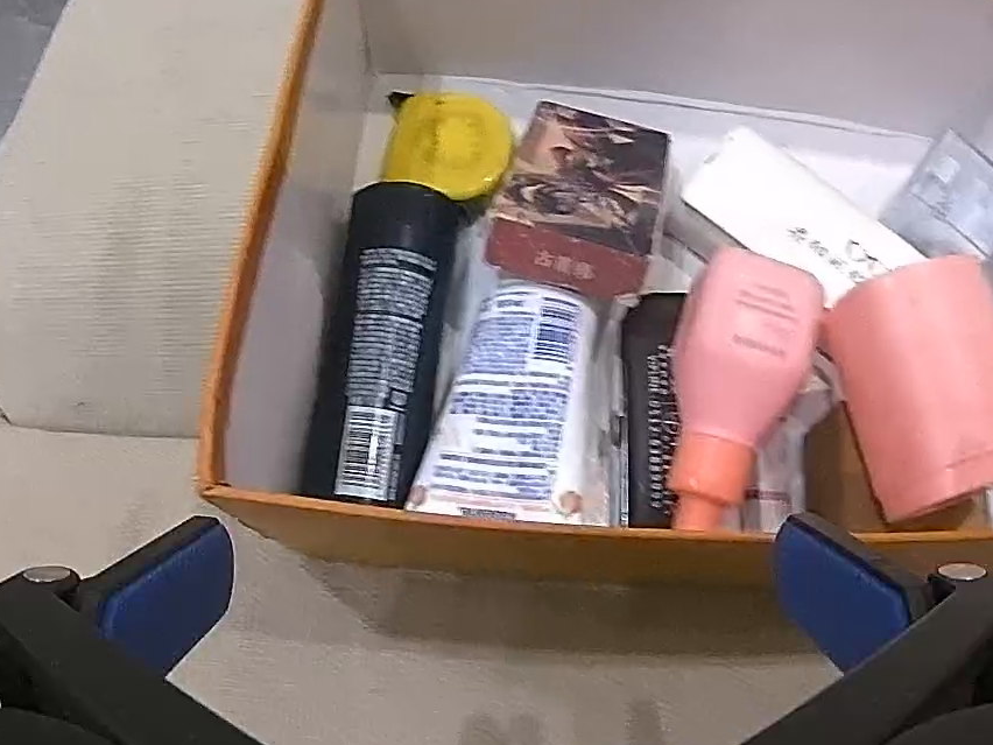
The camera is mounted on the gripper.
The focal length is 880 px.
Two claims: the white tube is to the left of the pink bottle near (739,362), or the white tube is to the right of the pink bottle near (739,362), from the camera's view. Which direction appears in the false claim: right or left?
right
A person facing toward the camera: which side of the pink cup is the white tube on for them, right or left?
right
Would a coin placed midway between the black bottle near (389,332) and the pink cup be on the right of the pink cup in the photo?
no
